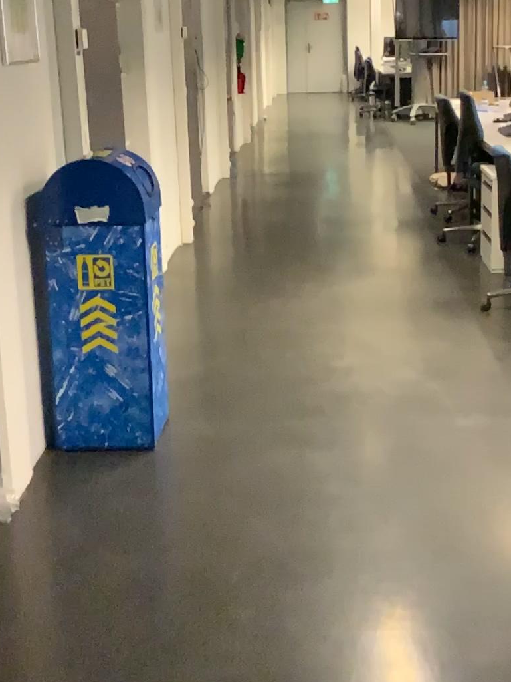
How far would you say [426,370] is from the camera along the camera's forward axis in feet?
15.3

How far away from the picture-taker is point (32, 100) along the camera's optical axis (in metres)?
3.87

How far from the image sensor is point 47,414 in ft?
13.0

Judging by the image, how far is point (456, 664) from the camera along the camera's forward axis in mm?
2596

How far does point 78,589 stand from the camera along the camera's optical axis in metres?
3.03

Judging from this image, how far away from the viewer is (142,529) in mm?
3367

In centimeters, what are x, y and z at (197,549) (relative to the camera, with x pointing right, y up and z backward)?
(-17, -62, -322)

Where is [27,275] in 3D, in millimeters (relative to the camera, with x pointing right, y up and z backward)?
(-830, 243, -3912)

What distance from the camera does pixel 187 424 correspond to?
13.8 ft

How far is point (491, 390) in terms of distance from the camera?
4.40 m

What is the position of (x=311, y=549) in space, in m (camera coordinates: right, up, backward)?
(0.17, -0.61, -3.19)

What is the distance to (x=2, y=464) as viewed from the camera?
3.59 metres
